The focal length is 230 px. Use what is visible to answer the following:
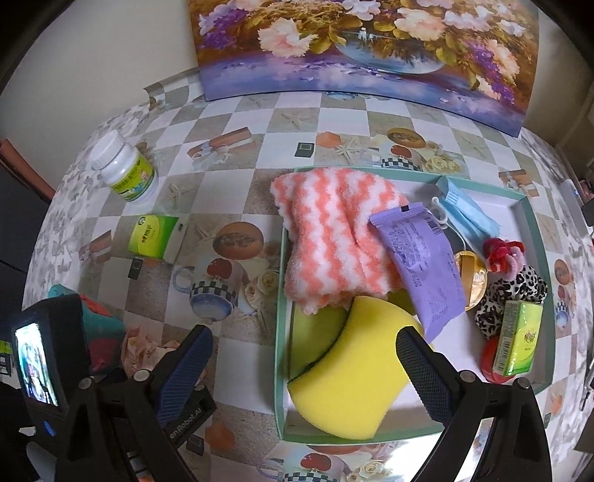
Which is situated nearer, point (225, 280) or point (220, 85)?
point (225, 280)

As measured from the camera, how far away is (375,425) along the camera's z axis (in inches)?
4.54

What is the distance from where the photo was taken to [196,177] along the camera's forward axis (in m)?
0.265

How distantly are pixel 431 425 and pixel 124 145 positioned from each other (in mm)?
421

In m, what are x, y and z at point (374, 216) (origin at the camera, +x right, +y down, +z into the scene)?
(0.054, -0.018, 0.156)

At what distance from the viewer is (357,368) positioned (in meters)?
0.124

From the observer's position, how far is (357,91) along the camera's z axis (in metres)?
0.303

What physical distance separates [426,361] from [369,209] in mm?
109

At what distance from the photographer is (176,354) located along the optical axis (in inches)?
2.95

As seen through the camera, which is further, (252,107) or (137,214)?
(252,107)

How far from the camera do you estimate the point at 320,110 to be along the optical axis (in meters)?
0.291

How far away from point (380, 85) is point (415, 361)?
371mm

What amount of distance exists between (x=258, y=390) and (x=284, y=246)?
12.5 centimetres

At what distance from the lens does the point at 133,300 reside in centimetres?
20.8

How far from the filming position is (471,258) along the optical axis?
15.6cm

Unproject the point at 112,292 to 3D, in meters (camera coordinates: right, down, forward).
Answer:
(-0.232, 0.058, 0.215)

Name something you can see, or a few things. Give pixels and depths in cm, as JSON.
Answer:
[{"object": "coral-and-white fuzzy towel", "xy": [331, 235], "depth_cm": 16.1}, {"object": "purple packet", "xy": [426, 266], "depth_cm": 14.5}, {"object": "yellow sponge", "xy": [346, 375], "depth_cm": 12.3}, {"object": "green-rimmed tray", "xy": [279, 326], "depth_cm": 15.8}]

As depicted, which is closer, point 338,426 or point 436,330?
point 338,426
